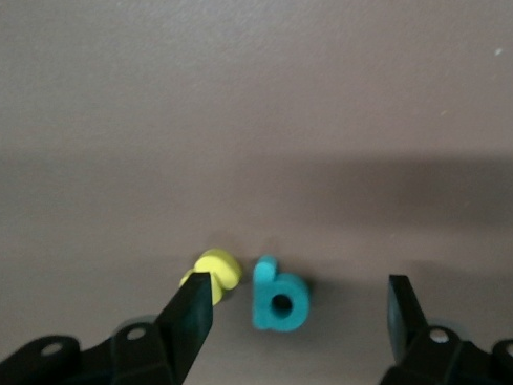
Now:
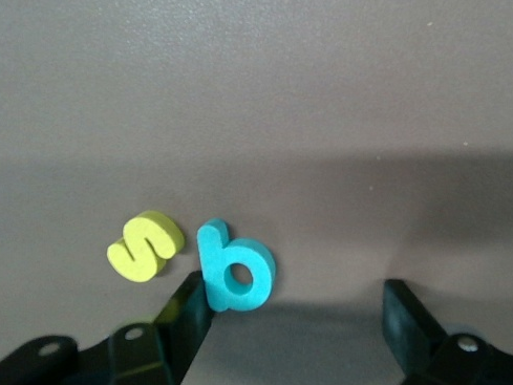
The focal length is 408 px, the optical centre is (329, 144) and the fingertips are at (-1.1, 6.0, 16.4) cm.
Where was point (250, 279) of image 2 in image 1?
[291, 305]
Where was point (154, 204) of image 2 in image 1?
[218, 245]
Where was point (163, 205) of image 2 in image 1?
[225, 246]
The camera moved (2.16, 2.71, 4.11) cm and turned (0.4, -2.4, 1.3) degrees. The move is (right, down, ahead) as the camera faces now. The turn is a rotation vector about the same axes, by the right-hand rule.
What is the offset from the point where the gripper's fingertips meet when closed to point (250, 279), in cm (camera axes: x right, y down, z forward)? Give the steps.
Same point in image 1: (291, 305)
Lens distortion: small
Without the rotation = (291, 305) rotated by (-0.4, 2.4, -1.3) degrees = (312, 308)
Disparity in x = 312 - 250 = 62 px
Pixels from centre = 312 - 329 = -17 px
Depth = (focal length * move right - pixels from centre * move ahead) / disparity = (408 * 2.16 - (-17) * 4.11) / 62 = (881.28 - (-69.87)) / 62 = 951.15 / 62 = 15.3 cm
Right of the camera = (x - centre x) * depth / focal length = (250 - 329) * 15.3 / 408 = -3.0 cm
Down from the camera = (y - centre y) * depth / focal length = (279 - 144) * 15.3 / 408 = 5.1 cm
From the fingertips = (right, down, depth) - fingertips = (-3.0, 5.1, 15.3) - (-1.1, 6.0, 16.4) = (-1.9, -0.9, -1.1) cm
If I closed now, would that point be between the fingertips? maybe
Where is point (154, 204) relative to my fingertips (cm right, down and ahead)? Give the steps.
Same point in image 1: (218, 245)
Lens distortion: small
Without the rotation = (218, 245) rotated by (-0.4, 2.4, -1.3) degrees = (238, 249)
Disparity in x = 238 - 154 = 84 px
Pixels from centre = 238 - 329 = -91 px
Depth = (focal length * move right - pixels from centre * move ahead) / disparity = (408 * 2.16 - (-91) * 4.11) / 84 = (881.28 - (-374.01)) / 84 = 1255.29 / 84 = 14.9 cm
Right of the camera = (x - centre x) * depth / focal length = (154 - 329) * 14.9 / 408 = -6.4 cm
Down from the camera = (y - centre y) * depth / focal length = (204 - 144) * 14.9 / 408 = 2.2 cm
From the fingertips = (right, down, depth) - fingertips = (-6.4, 2.2, 14.9) - (-1.1, 6.0, 16.4) = (-5.3, -3.8, -1.5) cm
If I closed now, would that point be between the fingertips? no
